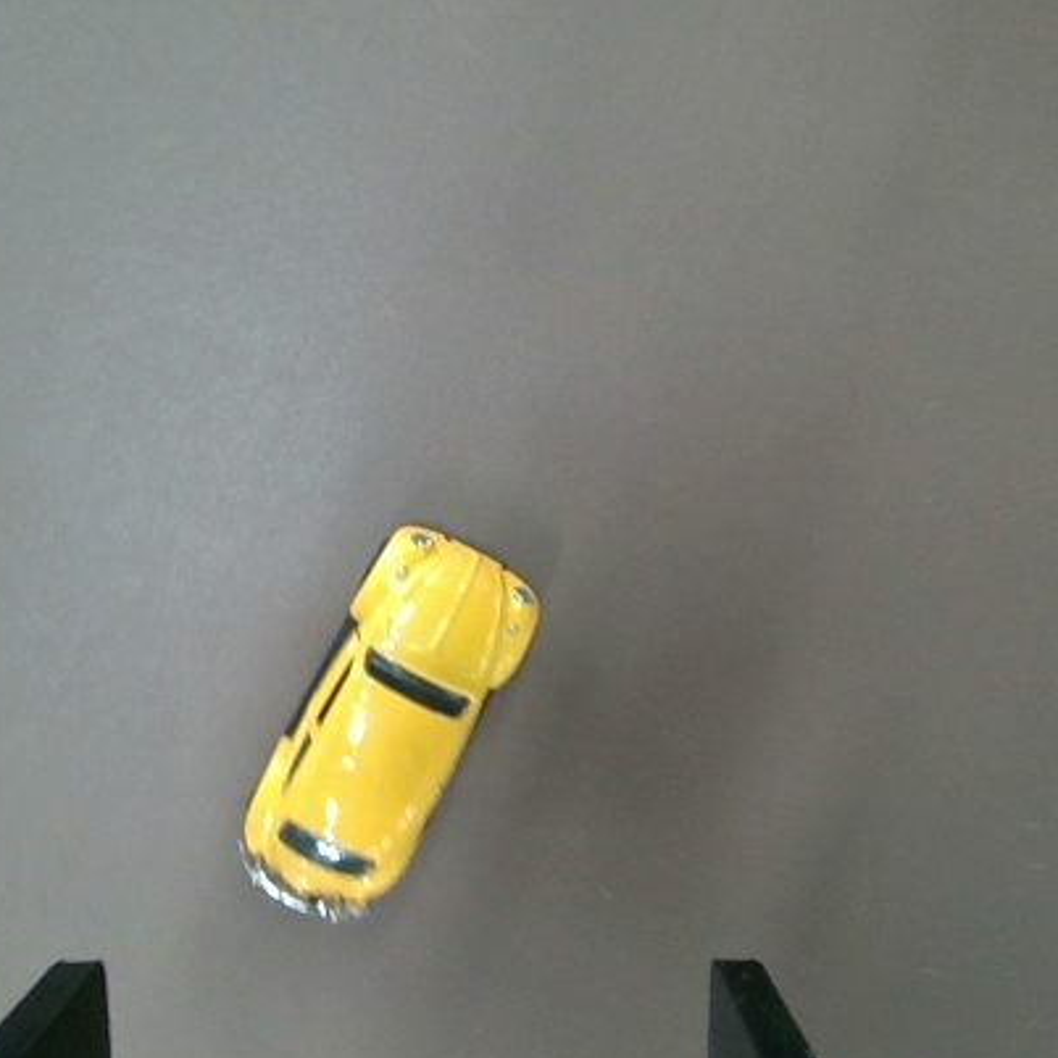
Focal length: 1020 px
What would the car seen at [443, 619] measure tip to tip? 11.3 cm.
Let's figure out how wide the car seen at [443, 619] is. 4.4 cm.
